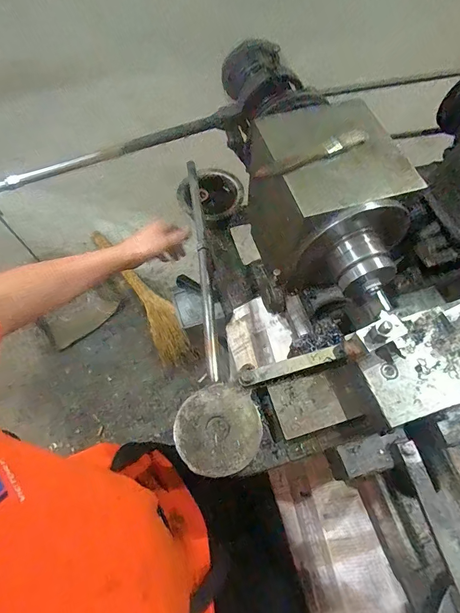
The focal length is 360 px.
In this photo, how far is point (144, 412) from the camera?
4.203 ft

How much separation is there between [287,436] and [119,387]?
1045 mm

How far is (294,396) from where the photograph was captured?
1.434 feet

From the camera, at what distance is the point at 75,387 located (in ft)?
4.352

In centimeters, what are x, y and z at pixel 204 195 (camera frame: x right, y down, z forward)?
(-5.4, -23.8, 75.8)

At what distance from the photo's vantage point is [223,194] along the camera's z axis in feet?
2.494

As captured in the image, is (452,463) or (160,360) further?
(160,360)

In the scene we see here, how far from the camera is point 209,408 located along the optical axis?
42.2 centimetres

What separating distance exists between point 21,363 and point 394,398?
135.8 centimetres

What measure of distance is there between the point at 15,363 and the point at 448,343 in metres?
1.416

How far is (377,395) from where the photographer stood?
1.310ft

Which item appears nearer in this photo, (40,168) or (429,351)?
(429,351)

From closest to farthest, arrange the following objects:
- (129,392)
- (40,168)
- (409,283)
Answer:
(40,168)
(409,283)
(129,392)

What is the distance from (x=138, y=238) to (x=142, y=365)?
2.931ft

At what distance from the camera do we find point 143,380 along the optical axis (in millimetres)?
1339

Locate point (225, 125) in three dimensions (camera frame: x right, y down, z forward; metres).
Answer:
(-0.007, -0.294, 0.577)

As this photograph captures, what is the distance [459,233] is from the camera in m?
0.570

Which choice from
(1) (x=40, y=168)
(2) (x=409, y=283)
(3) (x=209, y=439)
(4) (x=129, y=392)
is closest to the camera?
(3) (x=209, y=439)

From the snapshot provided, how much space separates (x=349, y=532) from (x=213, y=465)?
0.243m

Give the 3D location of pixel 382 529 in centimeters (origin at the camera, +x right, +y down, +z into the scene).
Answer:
(17.8, 26.0, 41.4)

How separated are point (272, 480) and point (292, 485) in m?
0.032

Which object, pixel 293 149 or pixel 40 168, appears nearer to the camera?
pixel 293 149

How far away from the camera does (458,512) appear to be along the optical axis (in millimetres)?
432
